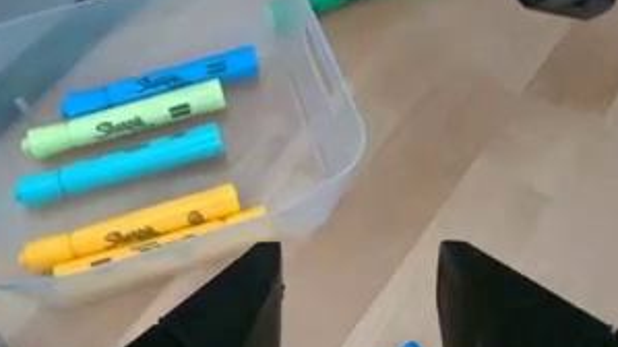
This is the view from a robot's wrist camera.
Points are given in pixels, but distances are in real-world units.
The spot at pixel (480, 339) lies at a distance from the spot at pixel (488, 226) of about 31cm.
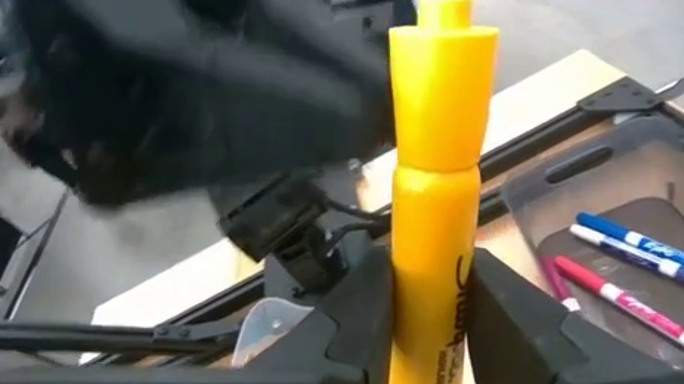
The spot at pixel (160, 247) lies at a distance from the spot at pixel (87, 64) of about 239cm.
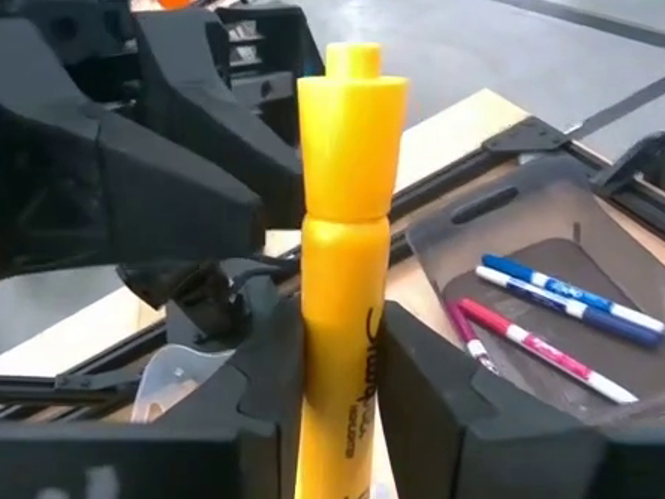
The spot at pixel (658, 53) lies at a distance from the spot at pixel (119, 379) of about 230cm.
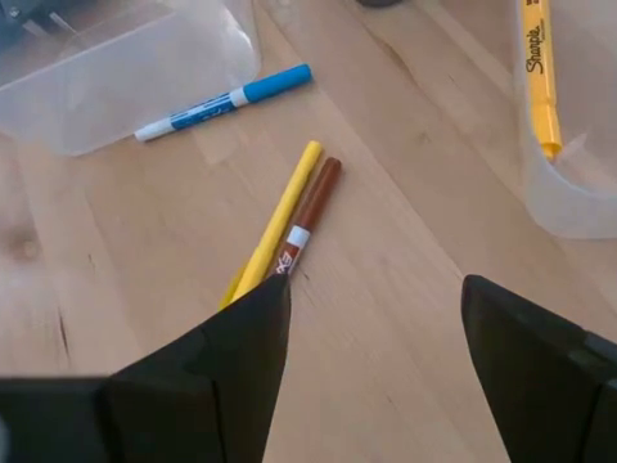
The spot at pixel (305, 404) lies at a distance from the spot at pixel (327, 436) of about 2cm.
